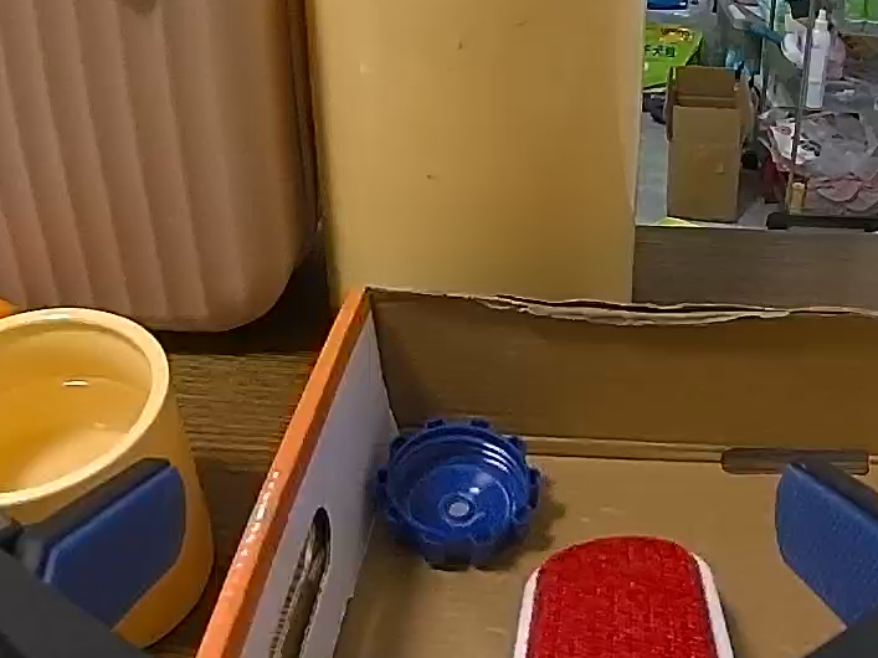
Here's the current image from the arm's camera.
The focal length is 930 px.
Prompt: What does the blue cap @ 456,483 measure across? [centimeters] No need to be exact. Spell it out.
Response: five centimetres

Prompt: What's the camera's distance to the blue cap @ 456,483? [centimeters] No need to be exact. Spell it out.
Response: thirty centimetres

